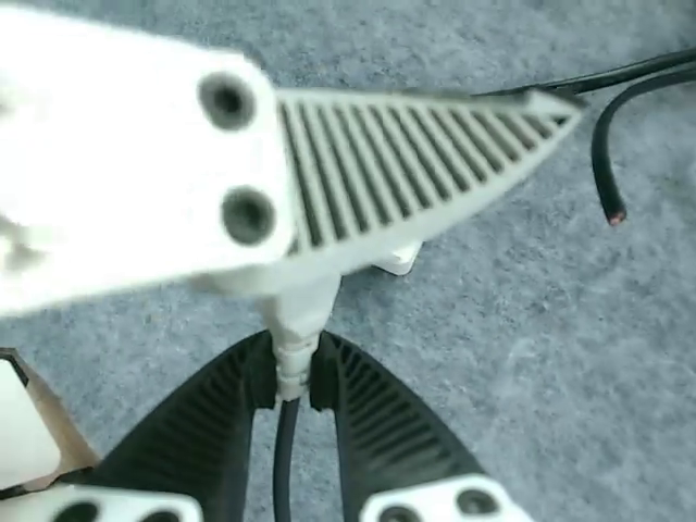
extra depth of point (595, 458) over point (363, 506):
9.3 cm
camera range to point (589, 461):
17.0 cm
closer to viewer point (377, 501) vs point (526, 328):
point (377, 501)
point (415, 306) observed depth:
18.9 cm
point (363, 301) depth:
19.1 cm
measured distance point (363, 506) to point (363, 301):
11.7 cm
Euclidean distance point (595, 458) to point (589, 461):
0.2 cm
